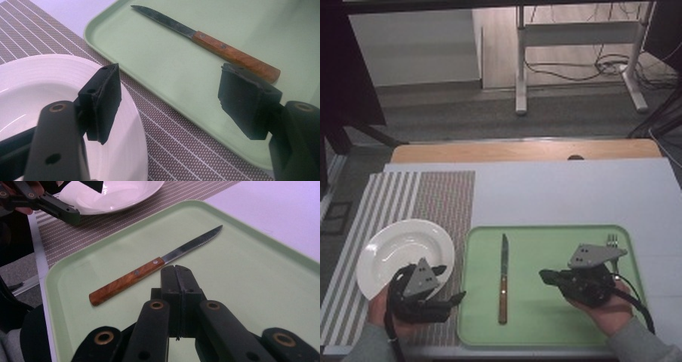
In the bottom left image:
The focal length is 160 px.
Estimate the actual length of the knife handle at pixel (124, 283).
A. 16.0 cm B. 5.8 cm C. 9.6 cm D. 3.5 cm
C
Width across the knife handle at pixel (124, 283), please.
1.5 cm
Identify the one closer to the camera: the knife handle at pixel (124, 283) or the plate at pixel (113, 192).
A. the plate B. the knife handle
B
